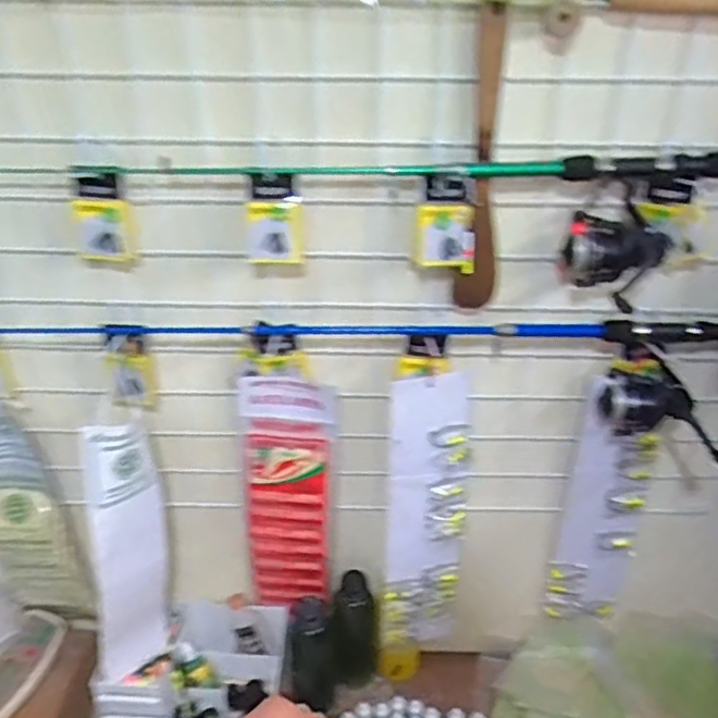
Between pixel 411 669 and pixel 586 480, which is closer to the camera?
pixel 586 480

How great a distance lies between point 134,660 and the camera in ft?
2.975

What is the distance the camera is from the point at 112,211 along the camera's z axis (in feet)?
2.319

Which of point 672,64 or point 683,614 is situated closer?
point 672,64

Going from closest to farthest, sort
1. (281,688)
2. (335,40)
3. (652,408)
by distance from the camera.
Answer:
(335,40) → (652,408) → (281,688)

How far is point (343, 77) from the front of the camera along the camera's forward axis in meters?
0.670

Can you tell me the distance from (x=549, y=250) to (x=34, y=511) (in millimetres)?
695

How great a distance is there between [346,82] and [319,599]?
649 mm

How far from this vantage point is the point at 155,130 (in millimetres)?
691

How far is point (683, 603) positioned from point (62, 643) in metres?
0.863

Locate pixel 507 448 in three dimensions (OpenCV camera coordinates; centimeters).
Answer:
(18.2, 11.0, 85.0)

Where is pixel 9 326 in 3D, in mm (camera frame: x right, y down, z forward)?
(-390, -36, 791)

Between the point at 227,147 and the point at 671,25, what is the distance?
0.426 m

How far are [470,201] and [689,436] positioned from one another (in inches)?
15.36

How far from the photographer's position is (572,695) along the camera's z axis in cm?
93.7

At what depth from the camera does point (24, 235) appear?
747 mm

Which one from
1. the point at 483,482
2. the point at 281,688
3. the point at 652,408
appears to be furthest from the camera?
the point at 281,688

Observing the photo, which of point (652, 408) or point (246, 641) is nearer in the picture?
point (652, 408)

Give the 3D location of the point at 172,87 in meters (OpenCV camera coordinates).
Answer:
(-0.175, -0.254, 0.665)

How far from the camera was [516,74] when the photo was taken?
663 millimetres

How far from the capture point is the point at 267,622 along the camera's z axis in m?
0.984

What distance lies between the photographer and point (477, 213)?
0.702 m

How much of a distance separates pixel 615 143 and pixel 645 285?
0.553ft
